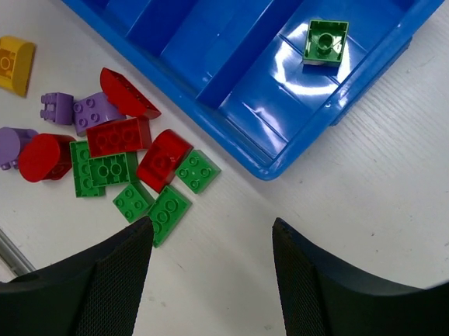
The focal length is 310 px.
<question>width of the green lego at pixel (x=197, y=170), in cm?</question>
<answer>3.3 cm.</answer>
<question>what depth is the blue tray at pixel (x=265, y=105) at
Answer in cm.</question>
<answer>28.8 cm.</answer>
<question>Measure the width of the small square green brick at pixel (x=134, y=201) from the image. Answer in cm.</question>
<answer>3.5 cm.</answer>
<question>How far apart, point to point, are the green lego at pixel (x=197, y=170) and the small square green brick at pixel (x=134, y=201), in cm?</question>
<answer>7.9 cm.</answer>
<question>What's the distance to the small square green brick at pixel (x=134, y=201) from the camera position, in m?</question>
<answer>0.321 m.</answer>
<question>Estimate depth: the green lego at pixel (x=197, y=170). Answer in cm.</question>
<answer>29.9 cm.</answer>
